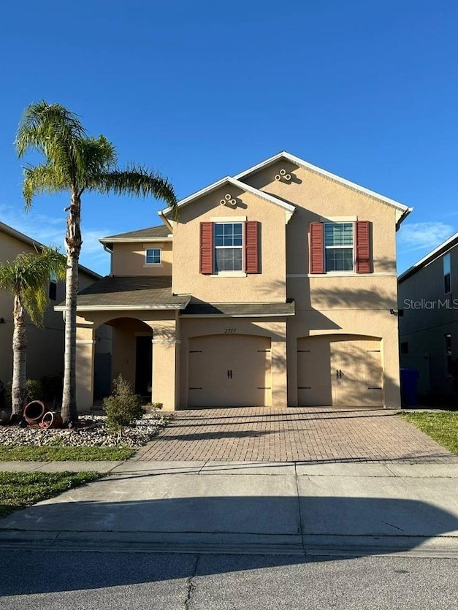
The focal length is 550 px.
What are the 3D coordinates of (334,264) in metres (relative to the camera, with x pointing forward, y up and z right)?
(18.08, 1.32, 3.48)

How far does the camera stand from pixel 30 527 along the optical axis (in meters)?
6.60

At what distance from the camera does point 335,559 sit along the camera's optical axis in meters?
5.66

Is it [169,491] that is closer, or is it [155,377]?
[169,491]

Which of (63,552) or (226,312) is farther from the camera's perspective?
(226,312)

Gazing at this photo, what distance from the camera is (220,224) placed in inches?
711

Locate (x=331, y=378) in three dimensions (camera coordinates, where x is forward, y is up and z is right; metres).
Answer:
(17.79, -2.36, 3.33)

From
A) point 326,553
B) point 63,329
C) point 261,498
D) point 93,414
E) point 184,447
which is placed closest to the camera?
point 326,553

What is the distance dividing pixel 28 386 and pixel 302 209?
34.1 ft

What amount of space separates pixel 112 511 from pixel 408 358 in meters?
23.5

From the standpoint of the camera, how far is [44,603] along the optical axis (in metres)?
4.61

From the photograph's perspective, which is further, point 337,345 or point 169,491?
point 337,345

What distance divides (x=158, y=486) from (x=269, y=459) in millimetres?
2475

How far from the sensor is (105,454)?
34.3 ft

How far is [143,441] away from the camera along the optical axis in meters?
11.8

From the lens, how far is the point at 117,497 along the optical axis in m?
7.69

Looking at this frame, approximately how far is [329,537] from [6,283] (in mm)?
11141

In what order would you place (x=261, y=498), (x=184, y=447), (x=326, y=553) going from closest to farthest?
1. (x=326, y=553)
2. (x=261, y=498)
3. (x=184, y=447)

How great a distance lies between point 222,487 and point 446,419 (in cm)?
879

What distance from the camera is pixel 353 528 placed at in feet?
21.3

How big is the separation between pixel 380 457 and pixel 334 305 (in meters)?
8.26

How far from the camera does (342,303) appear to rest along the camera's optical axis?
58.2 ft

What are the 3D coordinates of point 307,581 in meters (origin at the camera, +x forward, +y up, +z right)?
(5.05, -2.54, 0.72)
